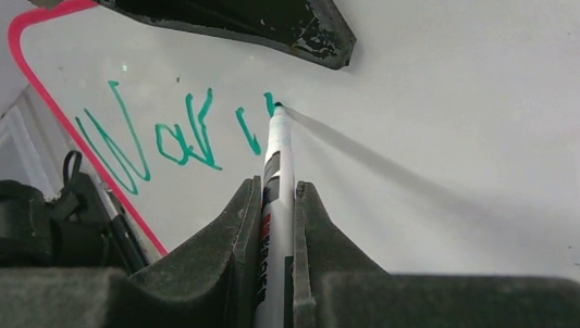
how far away is the spot at (62,23) from the camera in this shot
Reply in plain English.

That's 0.199 m.

Tell me the distance from the viewpoint to the spot at (19,224). Reply in plain English.

That's 0.397 m.

Does the camera see the spot at (336,264) from a shorter distance than the spot at (93,90)? Return a boolean.

True

Camera distance of the spot at (244,143)? Reply in plain English.

Its depth is about 0.213 m.

Estimate how far from the lens the spot at (469,225) is. Reply in plain English.

Around 0.206 m.

For the log: distance between the spot at (244,143) and the spot at (336,264)? Reply in plain English.

I get 0.135 m.

How far from the camera would you say the spot at (539,251) is? Reply in plain English.

Its depth is about 0.204 m.

